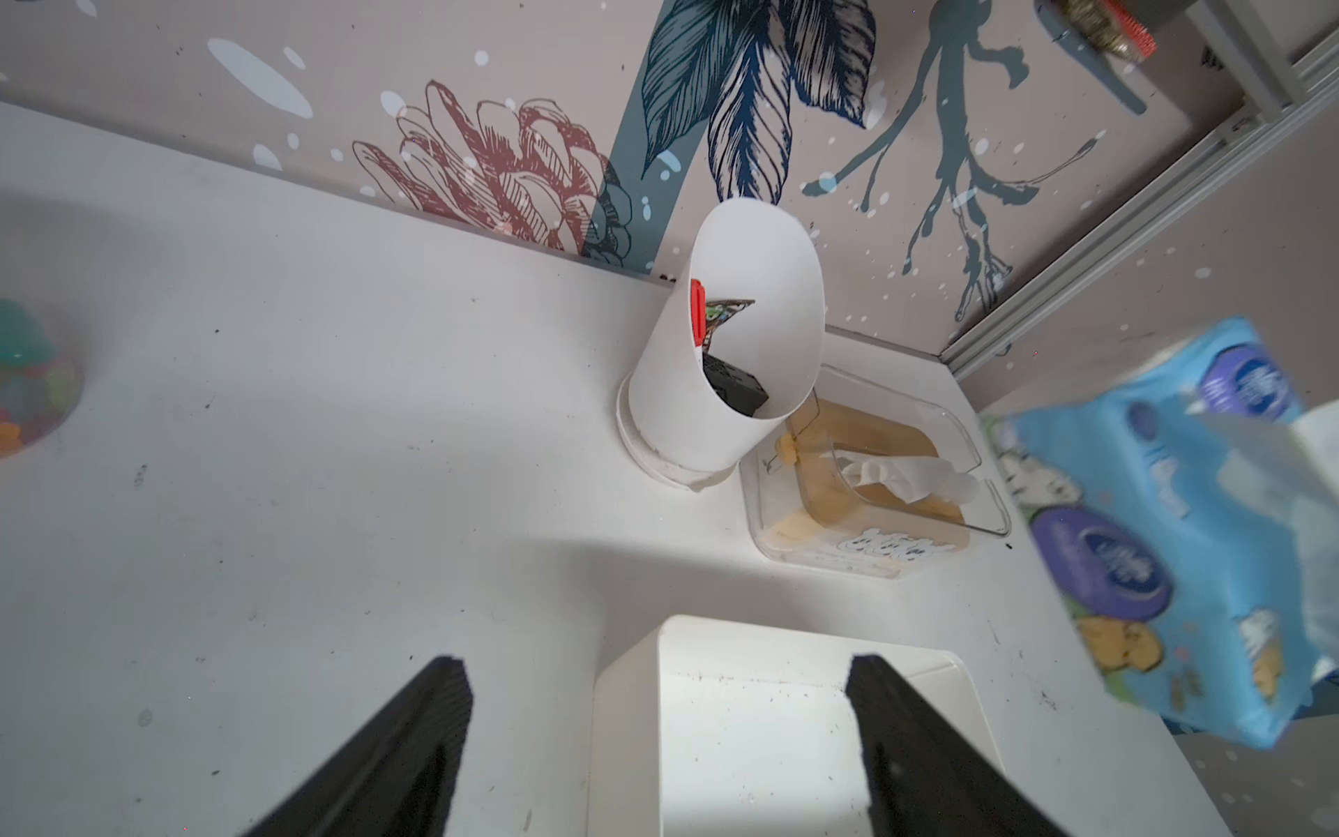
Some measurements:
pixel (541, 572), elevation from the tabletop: 0.0 cm
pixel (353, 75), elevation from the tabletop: 7.0 cm
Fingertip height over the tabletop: 20.3 cm
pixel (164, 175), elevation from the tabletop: 0.0 cm
